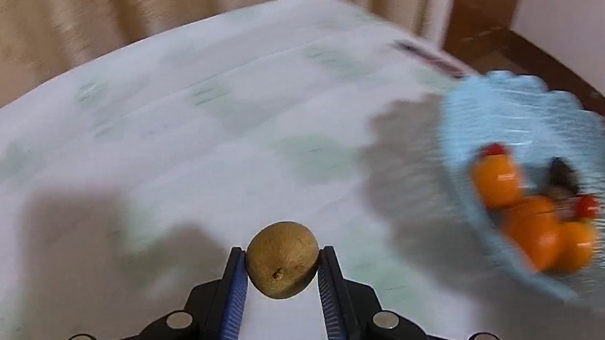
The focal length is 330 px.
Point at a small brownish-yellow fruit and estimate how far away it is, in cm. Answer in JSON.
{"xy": [284, 253], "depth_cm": 11.0}
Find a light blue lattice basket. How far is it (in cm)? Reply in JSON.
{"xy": [507, 108], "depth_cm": 24.9}
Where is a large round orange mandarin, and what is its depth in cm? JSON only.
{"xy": [495, 174], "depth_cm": 19.7}
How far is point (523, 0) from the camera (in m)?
1.637
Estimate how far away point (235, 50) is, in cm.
36.8
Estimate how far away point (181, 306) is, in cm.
18.5
